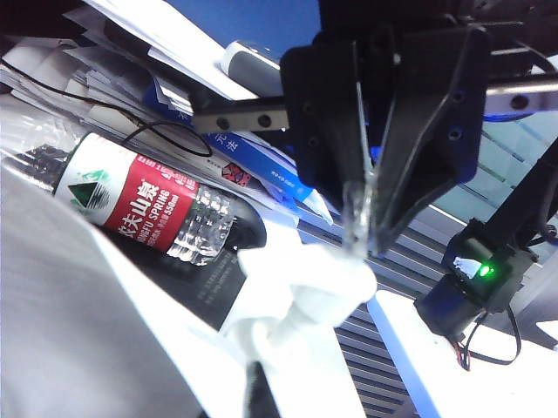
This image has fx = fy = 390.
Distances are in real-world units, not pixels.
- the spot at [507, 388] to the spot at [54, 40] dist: 70.5cm.
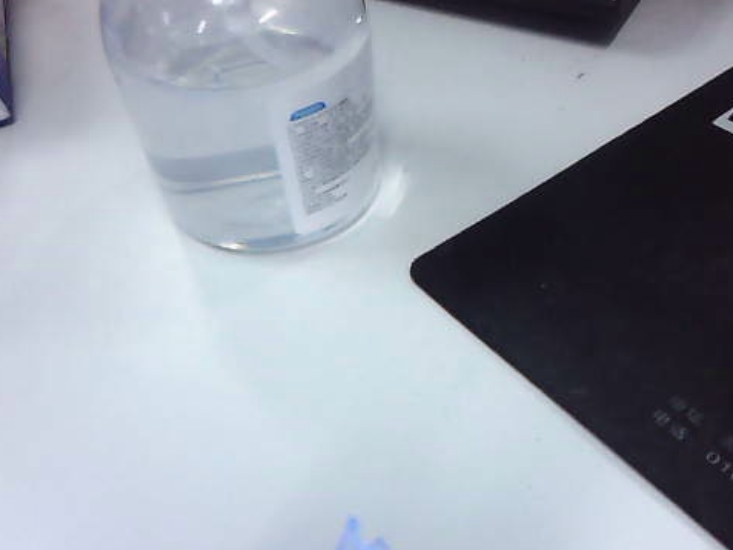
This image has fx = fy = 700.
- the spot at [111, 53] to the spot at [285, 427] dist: 12.5cm.
